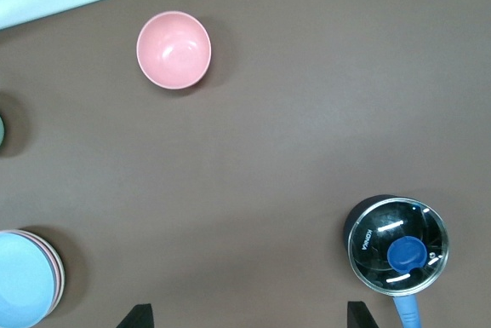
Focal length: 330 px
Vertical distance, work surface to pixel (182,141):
0.0 cm
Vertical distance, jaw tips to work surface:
48.8 cm
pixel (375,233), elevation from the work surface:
9.0 cm
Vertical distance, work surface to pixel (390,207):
8.3 cm
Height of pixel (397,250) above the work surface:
11.8 cm
